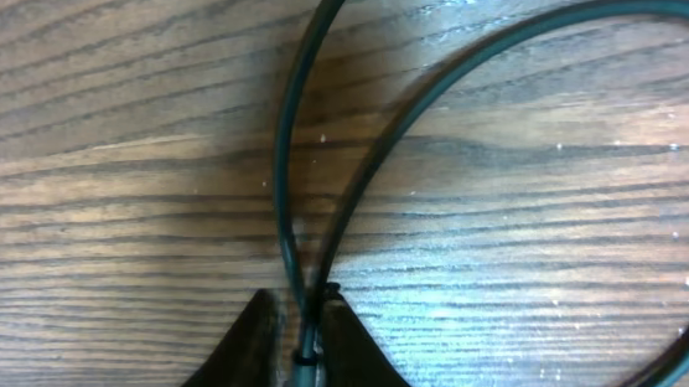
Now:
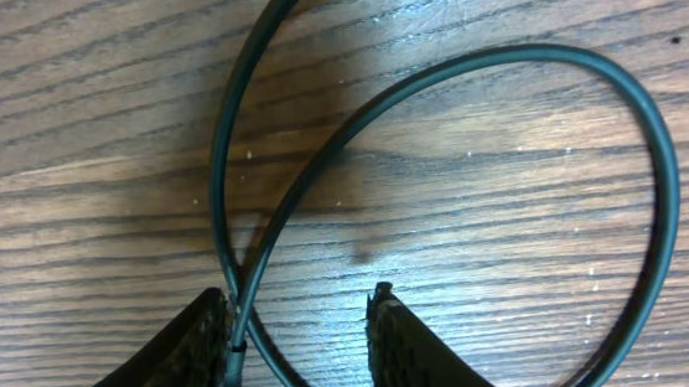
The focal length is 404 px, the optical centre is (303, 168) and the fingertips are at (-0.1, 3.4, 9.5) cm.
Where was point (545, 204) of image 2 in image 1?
[641, 204]
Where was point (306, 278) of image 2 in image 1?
[372, 269]
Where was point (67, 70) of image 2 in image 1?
[146, 45]
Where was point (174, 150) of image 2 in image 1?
[246, 130]
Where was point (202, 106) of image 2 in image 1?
[277, 86]
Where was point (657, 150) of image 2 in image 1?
out of view
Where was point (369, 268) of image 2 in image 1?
[440, 262]
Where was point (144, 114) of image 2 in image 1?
[218, 93]
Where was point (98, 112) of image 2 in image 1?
[174, 88]
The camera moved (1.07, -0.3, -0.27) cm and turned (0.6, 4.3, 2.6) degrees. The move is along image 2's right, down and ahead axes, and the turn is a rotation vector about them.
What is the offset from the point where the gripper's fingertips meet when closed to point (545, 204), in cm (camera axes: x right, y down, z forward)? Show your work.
Same point in image 1: (641, 204)
Lens distortion: small
Without the rotation = (641, 204) rotated by (-0.6, -4.3, -2.6) degrees = (594, 192)
Shift in x = 594 - 545 = 49 px
Pixels from centre = 594 - 303 = 291 px
Depth = (focal length * move right - pixels from centre * move ahead) / shift = (404 * 1.07 - 291 * (-0.27)) / 49 = (432.28 - (-78.57)) / 49 = 510.85 / 49 = 10.4 cm
Right of the camera = (x - centre x) * depth / focal length = (545 - 303) * 10.4 / 404 = 6.2 cm
Down from the camera = (y - centre y) * depth / focal length = (204 - 168) * 10.4 / 404 = 0.9 cm
From the fingertips = (right, down, depth) - fingertips = (6.2, 0.9, 10.4) - (-0.1, 3.4, 9.5) = (6.3, -2.5, 0.9) cm
Between the fingers? no
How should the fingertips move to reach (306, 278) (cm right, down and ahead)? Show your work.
Same point in image 1: (372, 269)
Lens distortion: small
Without the rotation = (372, 269) rotated by (-0.6, -4.3, -2.6) degrees = (346, 270)
Shift in x = 346 - 306 = 40 px
Pixels from centre = 346 - 303 = 43 px
Depth = (focal length * move right - pixels from centre * move ahead) / shift = (404 * 1.07 - 43 * (-0.27)) / 40 = (432.28 - (-11.61)) / 40 = 443.89 / 40 = 11.1 cm
Right of the camera = (x - centre x) * depth / focal length = (306 - 303) * 11.1 / 404 = 0.1 cm
Down from the camera = (y - centre y) * depth / focal length = (278 - 168) * 11.1 / 404 = 3.0 cm
From the fingertips = (right, down, depth) - fingertips = (0.1, 3.0, 11.1) - (-0.1, 3.4, 9.5) = (0.2, -0.4, 1.6) cm
Between the fingers? no
